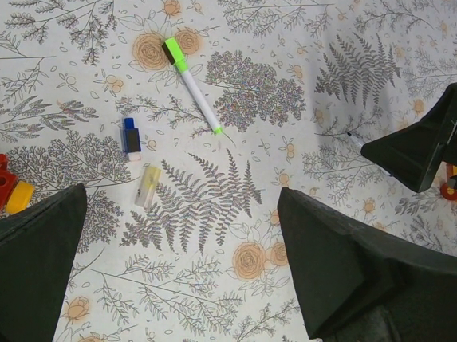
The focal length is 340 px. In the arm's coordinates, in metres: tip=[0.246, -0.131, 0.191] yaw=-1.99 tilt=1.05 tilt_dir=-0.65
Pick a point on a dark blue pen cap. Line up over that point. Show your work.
Dark blue pen cap: at (131, 136)
Where the gripper would land: (112, 199)
Offset right in the picture ≈ 0.013 m
Offset up in the picture ≈ 0.057 m
Picture right, in the arm's axes = (cos(yaw), sin(yaw)) = (cos(-1.99), sin(-1.99)) = (-0.407, -0.913)
Picture up, in the arm's axes = (-sin(yaw), cos(yaw)) = (0.913, -0.407)
Move = offset right · picture right + offset up · picture up = 0.013 · (-0.407, -0.913) + 0.057 · (0.913, -0.407) = (0.047, -0.035) m
Target = tip + move = (0.246, -0.131) + (0.047, -0.035) = (0.293, -0.166) m
Length of the move = √(0.047² + (-0.035)²) = 0.059 m
Already lined up (within 0.02 m)? 0.059 ≥ 0.02, so no
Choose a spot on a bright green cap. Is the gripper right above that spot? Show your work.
Bright green cap: at (175, 53)
Where the gripper would land: (112, 199)
Offset right in the picture ≈ 0.054 m
Offset up in the picture ≈ 0.144 m
Picture right, in the arm's axes = (cos(yaw), sin(yaw)) = (cos(-1.99), sin(-1.99)) = (-0.407, -0.913)
Picture up, in the arm's axes = (-sin(yaw), cos(yaw)) = (0.913, -0.407)
Move = offset right · picture right + offset up · picture up = 0.054 · (-0.407, -0.913) + 0.144 · (0.913, -0.407) = (0.109, -0.108) m
Target = tip + move = (0.246, -0.131) + (0.109, -0.108) = (0.355, -0.239) m
Length of the move = √(0.109² + (-0.108)²) = 0.153 m
Lined up (within 0.02 m)? 0.153 ≥ 0.02, so no
